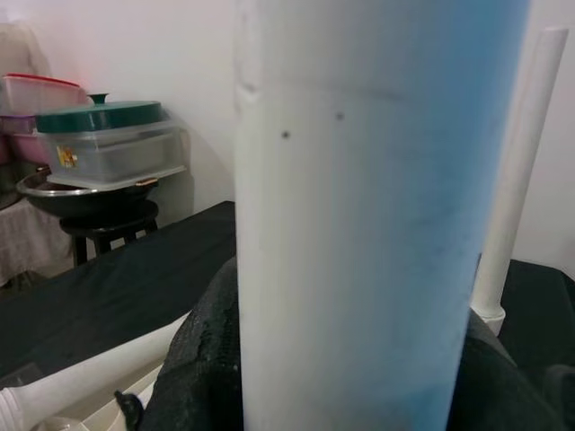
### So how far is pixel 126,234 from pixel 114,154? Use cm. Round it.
Roughly 24 centimetres in a straight line.

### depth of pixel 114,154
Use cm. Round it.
Approximately 90 centimetres.

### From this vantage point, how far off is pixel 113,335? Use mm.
Its depth is about 538 millimetres.

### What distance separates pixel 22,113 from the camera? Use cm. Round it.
Depth: 103 centimetres.

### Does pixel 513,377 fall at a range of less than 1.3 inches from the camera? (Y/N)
N

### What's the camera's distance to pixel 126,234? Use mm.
1017 millimetres or so.

